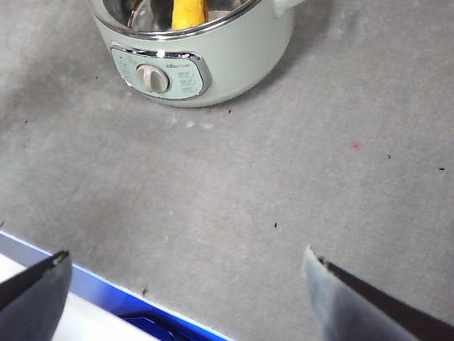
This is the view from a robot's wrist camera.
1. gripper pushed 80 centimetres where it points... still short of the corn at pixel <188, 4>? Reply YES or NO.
NO.
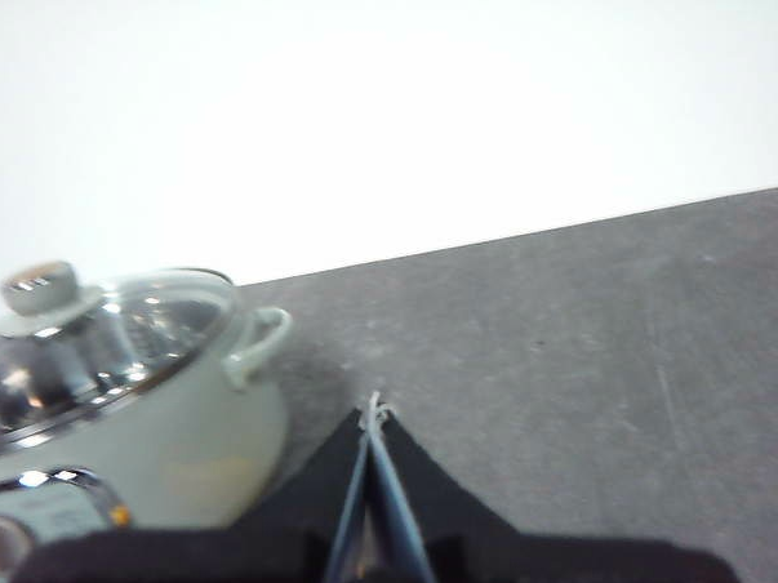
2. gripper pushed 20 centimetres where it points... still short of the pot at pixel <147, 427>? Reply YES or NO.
NO.
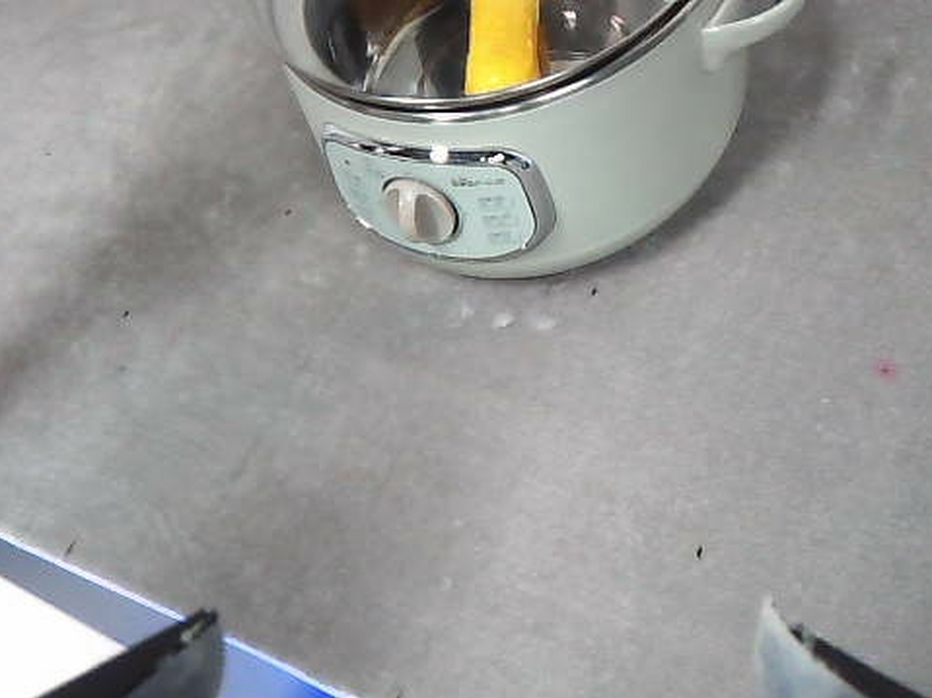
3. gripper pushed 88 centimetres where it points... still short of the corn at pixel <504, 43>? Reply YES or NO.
NO.
